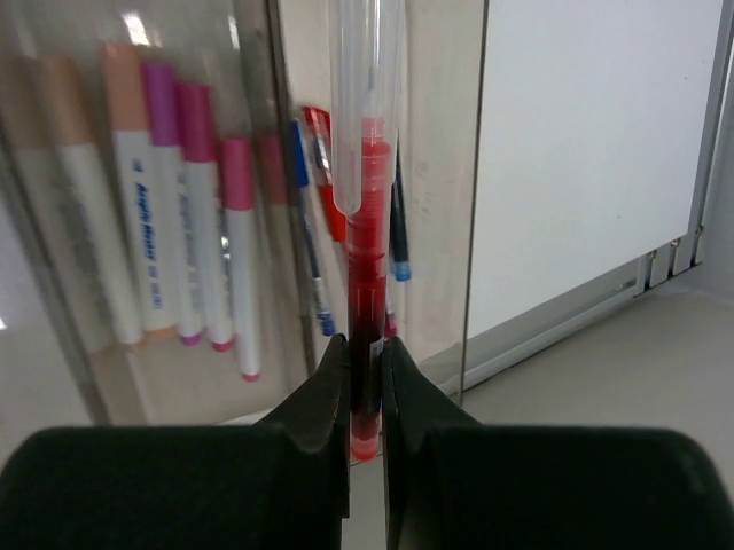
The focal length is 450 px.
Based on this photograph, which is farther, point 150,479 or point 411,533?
point 411,533

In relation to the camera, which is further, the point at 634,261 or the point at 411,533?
the point at 634,261

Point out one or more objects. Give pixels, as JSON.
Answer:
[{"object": "clear cap", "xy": [348, 126]}]

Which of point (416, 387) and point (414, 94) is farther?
point (414, 94)

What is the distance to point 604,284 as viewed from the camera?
365 millimetres

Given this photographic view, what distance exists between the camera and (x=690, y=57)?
292 mm

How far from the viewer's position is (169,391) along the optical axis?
0.757ft

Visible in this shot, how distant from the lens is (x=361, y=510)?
32.3 centimetres

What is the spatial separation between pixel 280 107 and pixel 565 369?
32.0cm

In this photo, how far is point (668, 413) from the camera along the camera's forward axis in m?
0.331

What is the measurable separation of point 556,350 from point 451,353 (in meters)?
0.149

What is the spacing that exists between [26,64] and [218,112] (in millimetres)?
66

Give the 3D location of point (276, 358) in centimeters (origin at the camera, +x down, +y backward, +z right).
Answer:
(4.3, -24.8, -5.4)

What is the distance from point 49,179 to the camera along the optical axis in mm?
176

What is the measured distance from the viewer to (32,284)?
0.188 m

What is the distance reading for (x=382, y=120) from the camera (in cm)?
9.9

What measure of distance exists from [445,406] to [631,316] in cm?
40.3

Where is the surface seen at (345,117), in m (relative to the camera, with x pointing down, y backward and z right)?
(-0.036, -0.099, -0.006)
